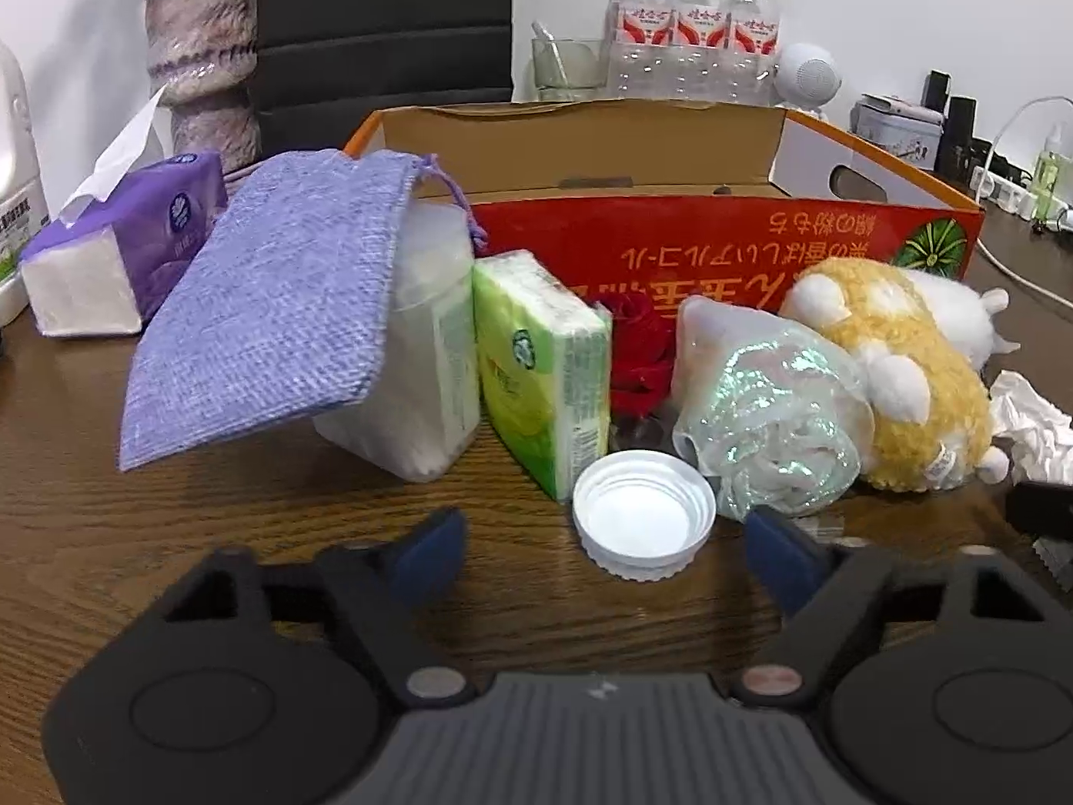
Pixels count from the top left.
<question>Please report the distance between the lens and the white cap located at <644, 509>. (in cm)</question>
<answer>15.7 cm.</answer>
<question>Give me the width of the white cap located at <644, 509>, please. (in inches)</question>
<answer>1.6 in.</answer>
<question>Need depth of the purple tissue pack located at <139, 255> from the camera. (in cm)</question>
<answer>22.8 cm.</answer>
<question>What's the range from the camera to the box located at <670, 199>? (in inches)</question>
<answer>8.3 in.</answer>
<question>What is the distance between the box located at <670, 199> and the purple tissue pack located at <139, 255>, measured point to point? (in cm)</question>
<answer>27.3 cm.</answer>
